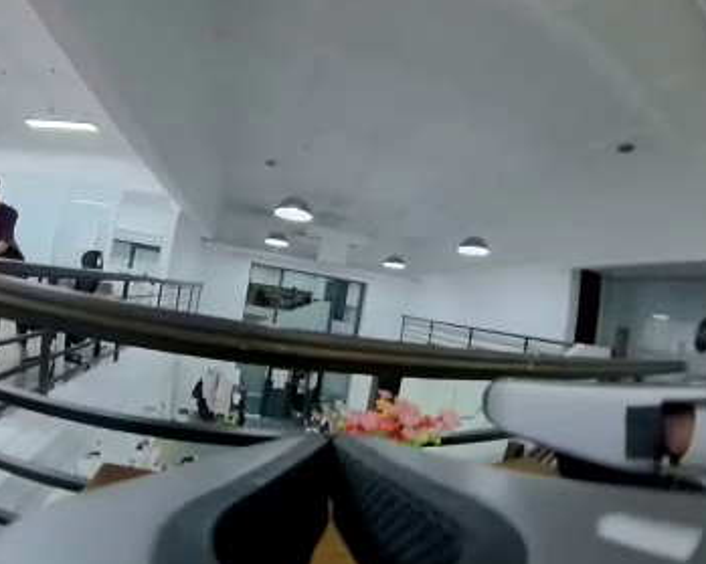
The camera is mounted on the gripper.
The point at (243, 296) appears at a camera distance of 6642 mm.
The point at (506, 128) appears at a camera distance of 3307 mm.
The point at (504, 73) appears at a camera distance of 2534 mm.
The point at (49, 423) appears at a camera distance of 1147 mm.
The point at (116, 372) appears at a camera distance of 2269 mm.
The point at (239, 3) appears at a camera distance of 1935 mm.
